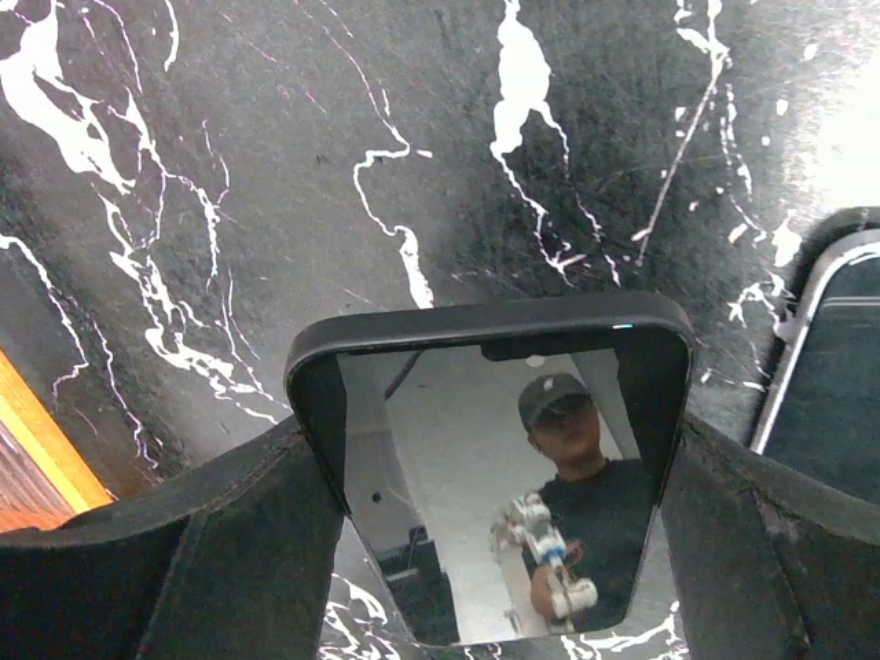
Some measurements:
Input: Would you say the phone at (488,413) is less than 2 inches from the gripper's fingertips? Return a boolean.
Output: true
